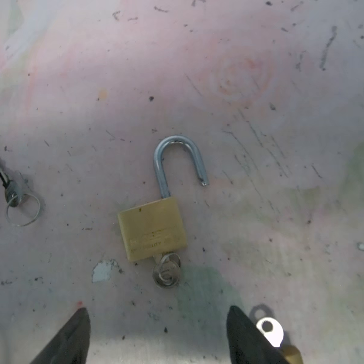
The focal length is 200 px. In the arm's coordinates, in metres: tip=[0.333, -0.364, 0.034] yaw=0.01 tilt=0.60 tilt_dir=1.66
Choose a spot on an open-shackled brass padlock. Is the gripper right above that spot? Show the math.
Open-shackled brass padlock: at (153, 231)
Spot straight below the gripper: (156, 299)
Error right in the image ≈ -0.002 m
Error up in the image ≈ 0.037 m
Image right, in the arm's axes = (cos(yaw), sin(yaw)) = (cos(0.01), sin(0.01)) = (1.000, 0.010)
Image up, in the arm's axes = (-sin(yaw), cos(yaw)) = (-0.010, 1.000)
Move = error right · image right + error up · image up = -0.002 · (1.000, 0.010) + 0.037 · (-0.010, 1.000) = (-0.002, 0.037) m
Target = tip + move = (0.333, -0.364) + (-0.002, 0.037) = (0.331, -0.327) m
Distance to move = √((-0.002)² + 0.037²) = 0.037 m
Lined up (within 0.02 m)? 0.037 ≥ 0.02, so no
